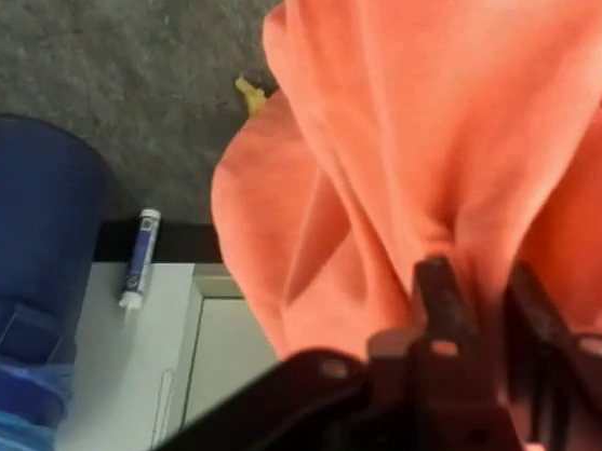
What is the depth value of the spot at pixel (103,411), in m?
~2.4 metres.
What is the depth value of the spot at pixel (196,150), in m?
~2.3 metres.
What is the depth value of the spot at pixel (102,360), in m?
~2.4 metres.
